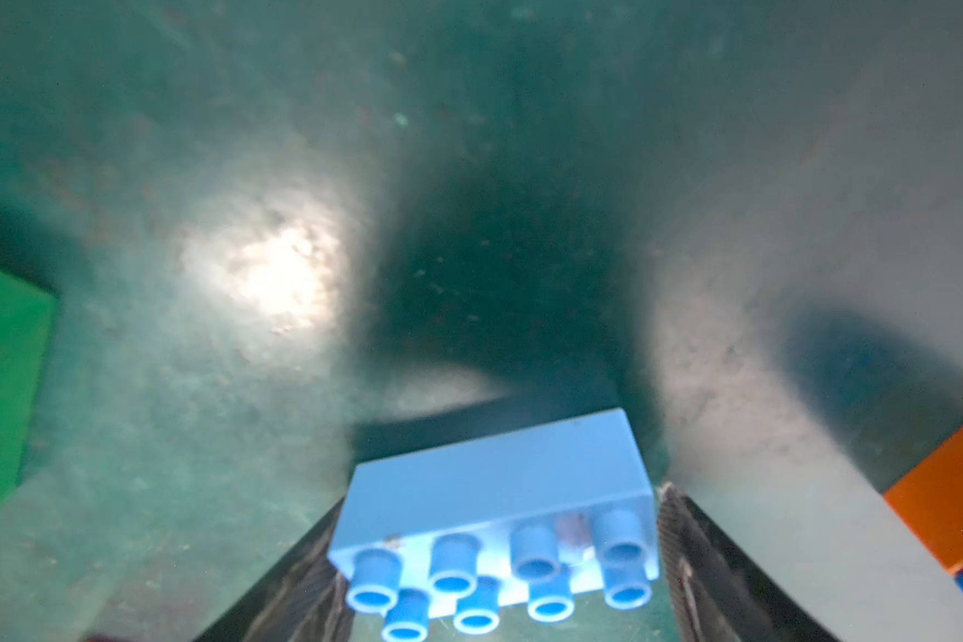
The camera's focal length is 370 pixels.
The fingertips will meet the orange brick after a gripper-frame move of 11 cm to the right, 1 cm up and 0 cm forward.
